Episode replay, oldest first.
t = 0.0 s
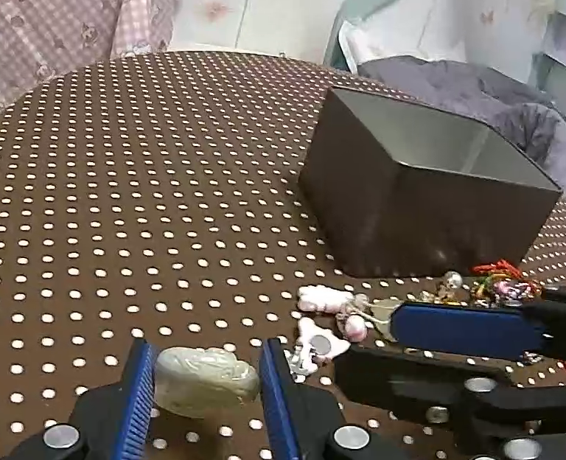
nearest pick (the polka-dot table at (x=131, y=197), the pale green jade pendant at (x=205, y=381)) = pale green jade pendant
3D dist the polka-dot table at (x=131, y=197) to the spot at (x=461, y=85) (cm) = 152.9
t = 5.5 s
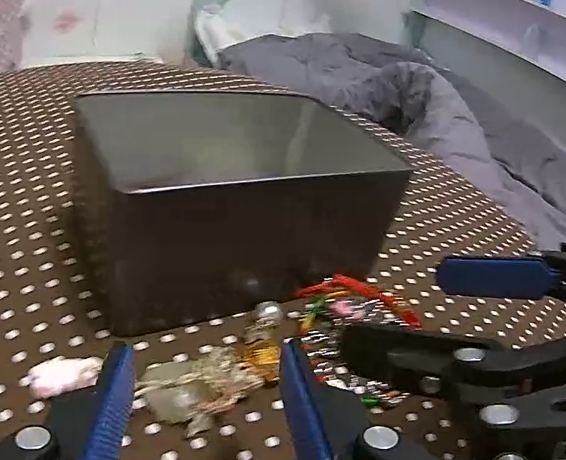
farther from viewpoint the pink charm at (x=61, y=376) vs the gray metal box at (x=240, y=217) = gray metal box
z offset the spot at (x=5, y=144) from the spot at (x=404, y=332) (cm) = 13.4
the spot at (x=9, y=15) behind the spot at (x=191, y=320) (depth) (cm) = 86.2
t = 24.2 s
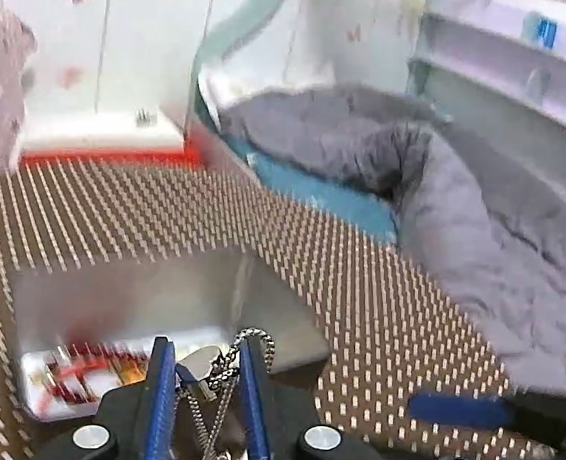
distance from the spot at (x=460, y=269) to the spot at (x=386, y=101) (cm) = 99.9
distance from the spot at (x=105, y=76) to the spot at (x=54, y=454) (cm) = 171.2
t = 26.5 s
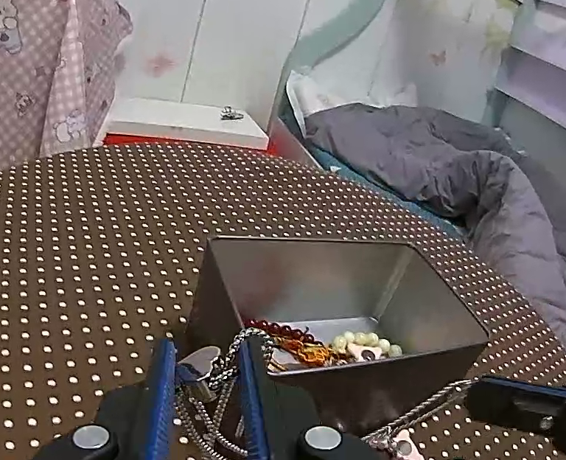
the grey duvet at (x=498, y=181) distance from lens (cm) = 109.6
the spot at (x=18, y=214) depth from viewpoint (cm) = 30.1
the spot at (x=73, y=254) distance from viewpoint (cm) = 28.6
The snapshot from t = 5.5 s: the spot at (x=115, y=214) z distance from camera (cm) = 13.9
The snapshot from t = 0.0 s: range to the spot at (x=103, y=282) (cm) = 17.9
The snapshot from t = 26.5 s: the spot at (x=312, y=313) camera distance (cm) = 29.7
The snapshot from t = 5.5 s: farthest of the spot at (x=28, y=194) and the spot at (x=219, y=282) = spot at (x=28, y=194)
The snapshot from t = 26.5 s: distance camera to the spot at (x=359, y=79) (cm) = 184.6
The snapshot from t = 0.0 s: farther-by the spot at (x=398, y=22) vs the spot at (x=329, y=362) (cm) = 155.6
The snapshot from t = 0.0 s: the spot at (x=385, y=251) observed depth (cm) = 22.5
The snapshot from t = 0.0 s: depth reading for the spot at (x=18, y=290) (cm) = 16.0
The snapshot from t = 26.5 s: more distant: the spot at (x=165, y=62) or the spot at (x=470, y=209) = spot at (x=165, y=62)
